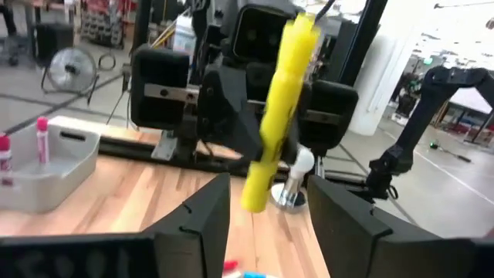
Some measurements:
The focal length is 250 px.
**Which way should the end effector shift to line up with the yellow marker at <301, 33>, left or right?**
The yellow marker at <301, 33>? right.

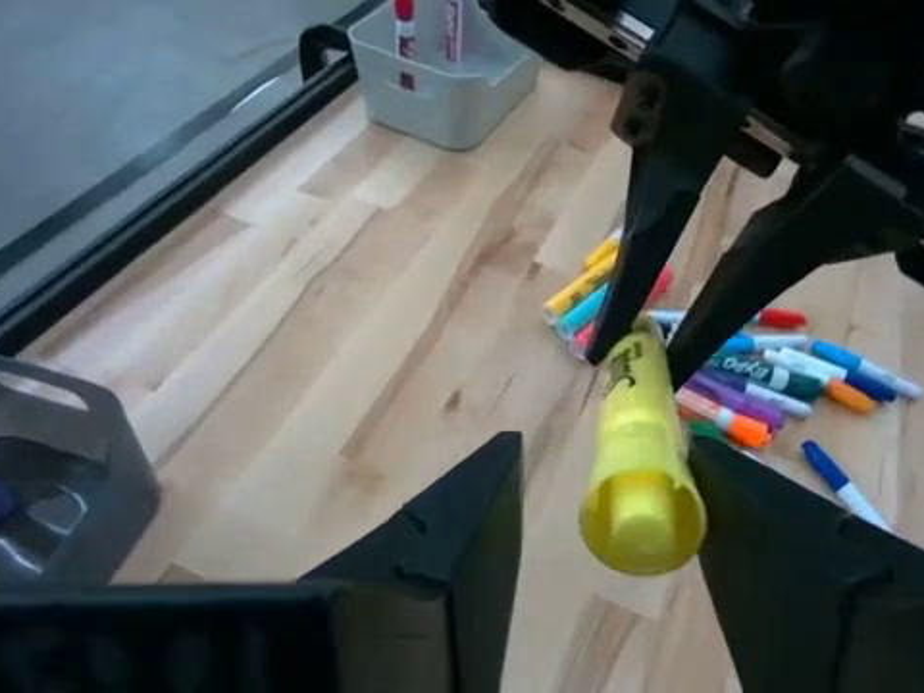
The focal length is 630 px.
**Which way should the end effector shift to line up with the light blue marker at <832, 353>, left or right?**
The light blue marker at <832, 353>? right.

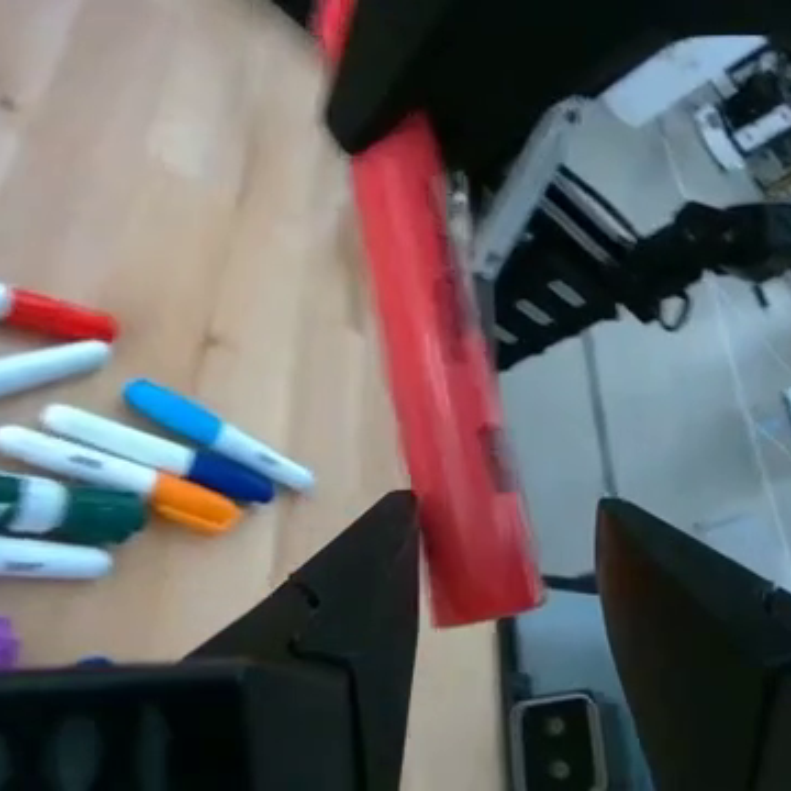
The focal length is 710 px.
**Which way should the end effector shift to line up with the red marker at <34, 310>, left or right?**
The red marker at <34, 310>? left.

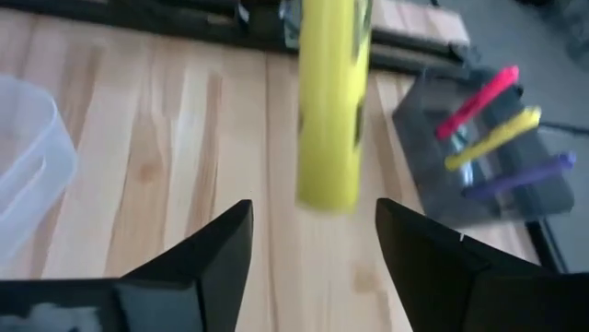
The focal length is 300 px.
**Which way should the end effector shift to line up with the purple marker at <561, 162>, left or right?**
The purple marker at <561, 162>? right.

